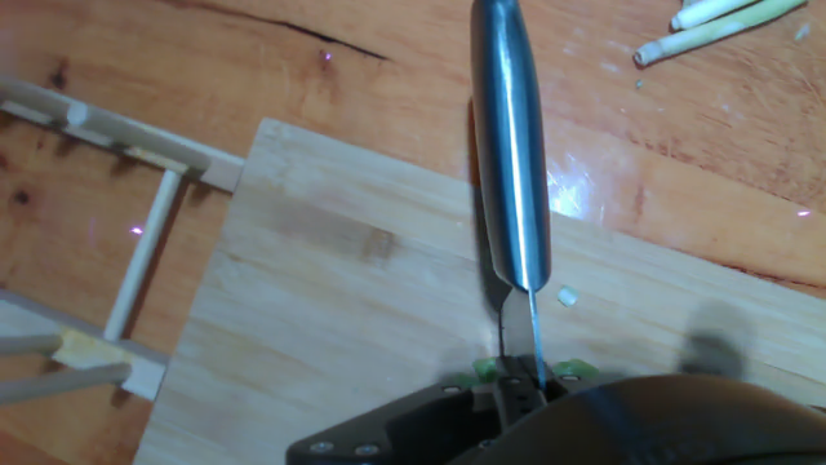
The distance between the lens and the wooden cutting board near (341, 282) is 29.4 cm.
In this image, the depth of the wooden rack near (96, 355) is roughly 30.8 cm.
